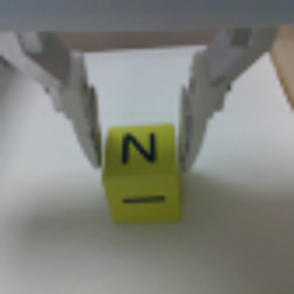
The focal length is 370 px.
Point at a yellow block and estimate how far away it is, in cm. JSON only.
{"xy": [141, 169], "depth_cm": 16.2}
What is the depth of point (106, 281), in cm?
16.5
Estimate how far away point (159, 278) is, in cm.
16.4
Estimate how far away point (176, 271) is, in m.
0.166
